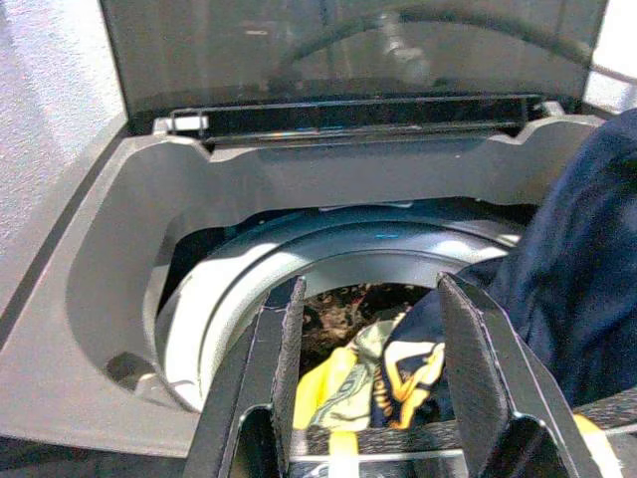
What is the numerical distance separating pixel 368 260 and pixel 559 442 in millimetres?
413

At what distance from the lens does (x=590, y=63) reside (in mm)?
367

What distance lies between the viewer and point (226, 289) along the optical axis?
383 millimetres

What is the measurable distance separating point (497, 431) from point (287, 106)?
0.316 metres

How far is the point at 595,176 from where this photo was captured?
302 millimetres

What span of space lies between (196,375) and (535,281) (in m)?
0.260

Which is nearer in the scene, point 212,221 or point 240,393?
point 240,393

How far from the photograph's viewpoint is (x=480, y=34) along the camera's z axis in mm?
349

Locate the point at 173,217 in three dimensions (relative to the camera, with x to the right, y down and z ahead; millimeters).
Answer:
(-120, -16, 324)

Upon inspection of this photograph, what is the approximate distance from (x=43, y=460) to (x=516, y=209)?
0.438 meters

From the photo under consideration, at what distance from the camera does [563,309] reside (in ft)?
0.908

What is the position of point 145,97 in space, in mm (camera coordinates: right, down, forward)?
(-142, -112, 323)

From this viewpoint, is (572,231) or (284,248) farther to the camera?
(284,248)

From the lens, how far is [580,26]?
0.352m

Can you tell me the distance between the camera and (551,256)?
0.975ft

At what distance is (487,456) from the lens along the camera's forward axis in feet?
0.238

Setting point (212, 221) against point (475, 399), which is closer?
point (475, 399)

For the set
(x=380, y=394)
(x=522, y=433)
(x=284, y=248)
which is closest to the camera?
(x=522, y=433)

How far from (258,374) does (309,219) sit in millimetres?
372

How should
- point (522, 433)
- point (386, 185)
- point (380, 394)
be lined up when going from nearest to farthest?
1. point (522, 433)
2. point (380, 394)
3. point (386, 185)

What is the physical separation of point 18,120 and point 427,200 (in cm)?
45.1

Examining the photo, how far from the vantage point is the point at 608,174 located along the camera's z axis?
0.954ft

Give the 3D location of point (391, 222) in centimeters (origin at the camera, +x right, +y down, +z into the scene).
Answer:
(7.7, -1.6, 45.2)
